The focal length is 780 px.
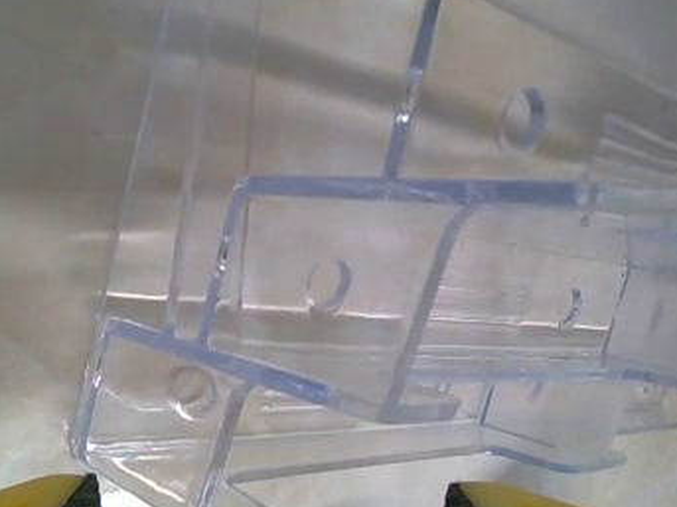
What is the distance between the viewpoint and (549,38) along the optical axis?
164 mm

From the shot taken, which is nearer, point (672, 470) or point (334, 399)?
point (334, 399)

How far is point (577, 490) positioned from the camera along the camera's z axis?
0.229 metres

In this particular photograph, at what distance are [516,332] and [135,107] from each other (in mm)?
108

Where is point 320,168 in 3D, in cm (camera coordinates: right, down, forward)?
(-0.3, -1.4, 13.0)

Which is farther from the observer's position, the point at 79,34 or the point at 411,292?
the point at 411,292

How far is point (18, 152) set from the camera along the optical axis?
9.4 centimetres

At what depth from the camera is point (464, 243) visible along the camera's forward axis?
159mm

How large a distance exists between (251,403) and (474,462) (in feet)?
0.246

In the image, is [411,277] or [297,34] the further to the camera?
[411,277]

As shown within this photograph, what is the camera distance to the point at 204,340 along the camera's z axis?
12.2 cm

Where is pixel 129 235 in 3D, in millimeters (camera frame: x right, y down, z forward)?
(-30, -3, 108)

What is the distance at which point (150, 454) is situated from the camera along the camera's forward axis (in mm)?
121

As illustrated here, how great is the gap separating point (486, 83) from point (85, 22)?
84 millimetres

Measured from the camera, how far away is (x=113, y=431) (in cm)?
11.5

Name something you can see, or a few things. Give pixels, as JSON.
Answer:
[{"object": "clear tray", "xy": [439, 247]}]

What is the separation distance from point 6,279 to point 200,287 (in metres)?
0.031

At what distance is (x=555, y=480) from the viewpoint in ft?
0.711
